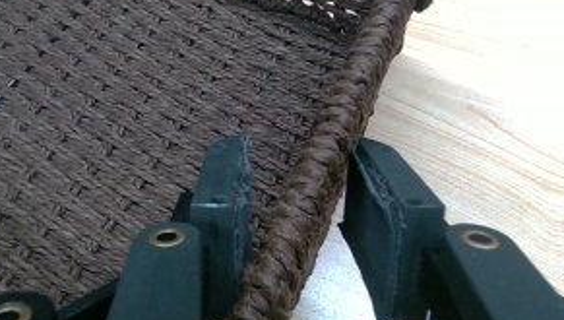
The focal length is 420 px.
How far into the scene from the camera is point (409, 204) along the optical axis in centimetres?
7.6

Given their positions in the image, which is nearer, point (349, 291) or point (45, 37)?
point (349, 291)

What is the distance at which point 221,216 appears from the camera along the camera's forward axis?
0.08 meters

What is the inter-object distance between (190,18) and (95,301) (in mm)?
197

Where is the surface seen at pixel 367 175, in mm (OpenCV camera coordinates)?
(18, 3, 89)

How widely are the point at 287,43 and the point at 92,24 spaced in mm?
110

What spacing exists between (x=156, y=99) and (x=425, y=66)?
0.493ft

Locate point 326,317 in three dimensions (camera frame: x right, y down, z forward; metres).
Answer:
(0.019, 0.066, 0.182)

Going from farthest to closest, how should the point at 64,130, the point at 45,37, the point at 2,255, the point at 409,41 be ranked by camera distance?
the point at 409,41
the point at 45,37
the point at 64,130
the point at 2,255

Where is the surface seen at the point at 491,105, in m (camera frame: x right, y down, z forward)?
(0.112, -0.029, 0.230)

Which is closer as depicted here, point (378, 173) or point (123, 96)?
point (378, 173)

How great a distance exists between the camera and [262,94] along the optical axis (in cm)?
21.4

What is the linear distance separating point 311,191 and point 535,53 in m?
0.22

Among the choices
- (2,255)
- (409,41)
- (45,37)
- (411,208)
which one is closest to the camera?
(411,208)

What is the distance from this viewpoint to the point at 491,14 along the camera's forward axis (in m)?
0.26

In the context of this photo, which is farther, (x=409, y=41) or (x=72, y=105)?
(x=409, y=41)

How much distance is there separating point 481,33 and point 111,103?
215 millimetres

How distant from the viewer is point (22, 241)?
178mm

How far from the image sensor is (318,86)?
0.21 meters

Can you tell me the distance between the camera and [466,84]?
236mm

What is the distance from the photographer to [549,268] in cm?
19.3

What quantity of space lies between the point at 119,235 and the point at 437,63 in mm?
192

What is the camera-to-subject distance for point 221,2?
23.9 centimetres
